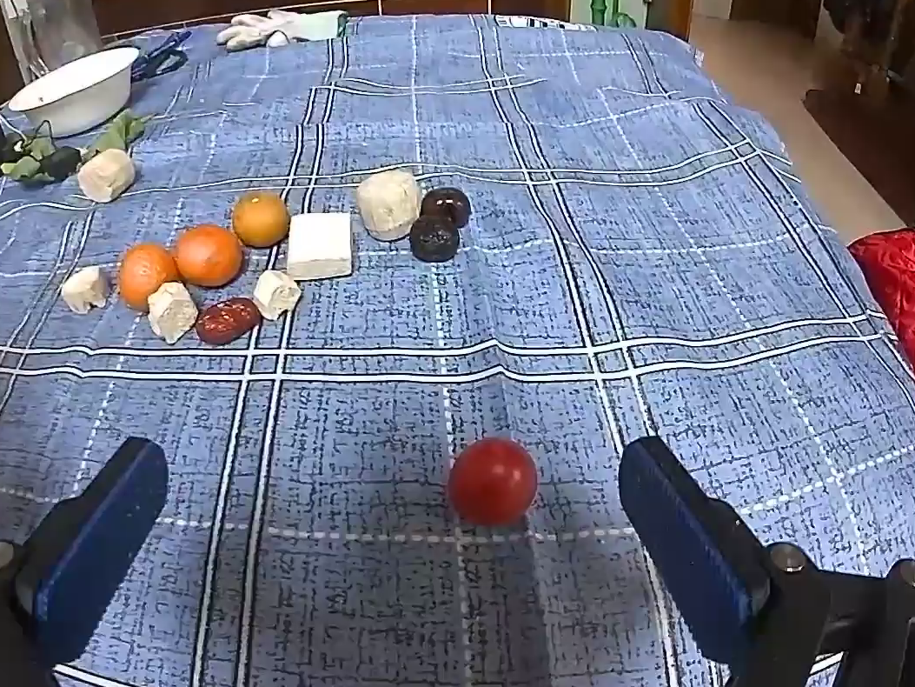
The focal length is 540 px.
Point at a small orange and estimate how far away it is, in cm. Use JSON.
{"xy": [207, 252], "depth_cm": 26.4}
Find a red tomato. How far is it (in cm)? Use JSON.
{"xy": [492, 483], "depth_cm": 15.9}
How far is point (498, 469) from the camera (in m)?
0.160
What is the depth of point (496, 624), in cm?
14.5
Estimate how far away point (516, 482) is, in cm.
15.8
